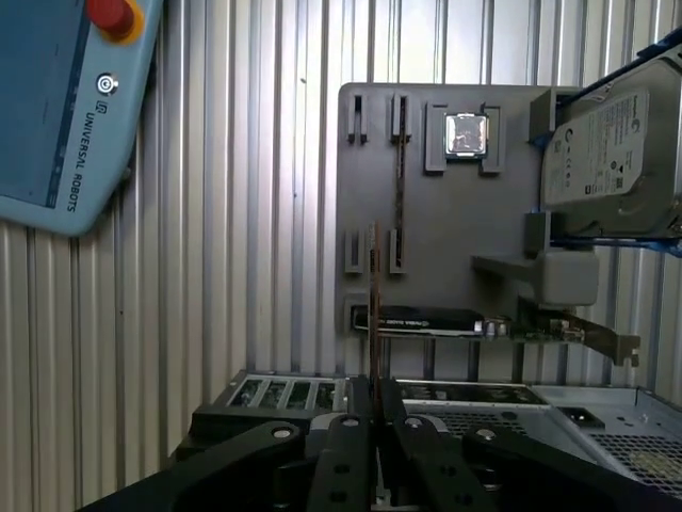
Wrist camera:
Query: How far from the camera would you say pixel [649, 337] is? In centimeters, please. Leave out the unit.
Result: 36.3
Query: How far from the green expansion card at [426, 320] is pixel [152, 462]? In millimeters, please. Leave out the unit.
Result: 286
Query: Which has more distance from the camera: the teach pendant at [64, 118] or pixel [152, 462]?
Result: pixel [152, 462]
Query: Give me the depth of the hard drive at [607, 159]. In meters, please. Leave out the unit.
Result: 0.261
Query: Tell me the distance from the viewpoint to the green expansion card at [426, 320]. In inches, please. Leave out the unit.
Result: 11.4
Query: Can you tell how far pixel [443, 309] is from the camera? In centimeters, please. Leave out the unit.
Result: 33.4
